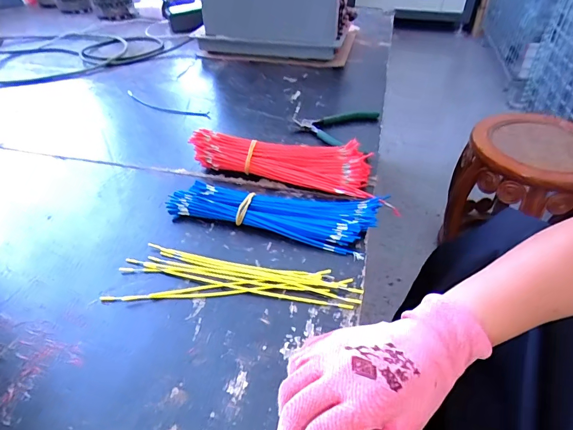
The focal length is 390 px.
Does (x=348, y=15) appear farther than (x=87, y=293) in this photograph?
Yes

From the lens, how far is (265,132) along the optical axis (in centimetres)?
65.6

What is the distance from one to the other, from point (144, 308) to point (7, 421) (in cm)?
13.6

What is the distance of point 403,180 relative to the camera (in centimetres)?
132.8

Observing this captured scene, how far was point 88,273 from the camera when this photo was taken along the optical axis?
0.427 metres

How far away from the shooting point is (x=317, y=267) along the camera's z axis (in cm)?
42.3

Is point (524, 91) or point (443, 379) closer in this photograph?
point (443, 379)

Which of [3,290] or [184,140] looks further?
[184,140]

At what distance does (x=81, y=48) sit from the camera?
3.093ft

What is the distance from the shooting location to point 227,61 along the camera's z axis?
889 mm

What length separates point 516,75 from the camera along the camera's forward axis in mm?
1697

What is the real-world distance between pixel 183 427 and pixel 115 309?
14.5cm

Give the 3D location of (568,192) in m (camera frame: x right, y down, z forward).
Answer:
(0.605, -0.048, 0.833)

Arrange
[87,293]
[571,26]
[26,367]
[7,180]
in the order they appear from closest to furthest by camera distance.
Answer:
1. [26,367]
2. [87,293]
3. [7,180]
4. [571,26]

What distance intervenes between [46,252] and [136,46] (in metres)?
0.721

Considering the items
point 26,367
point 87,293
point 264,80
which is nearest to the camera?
point 26,367

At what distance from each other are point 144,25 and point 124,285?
95.5cm

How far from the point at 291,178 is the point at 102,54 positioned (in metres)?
0.672

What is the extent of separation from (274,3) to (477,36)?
178.6cm

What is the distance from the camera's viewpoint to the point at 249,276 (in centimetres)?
41.3

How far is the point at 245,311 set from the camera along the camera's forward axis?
38.8 cm

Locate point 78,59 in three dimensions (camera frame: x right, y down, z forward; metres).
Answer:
(-0.483, -0.361, 0.900)

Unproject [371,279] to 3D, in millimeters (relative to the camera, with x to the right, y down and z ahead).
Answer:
(239, 182, 1094)
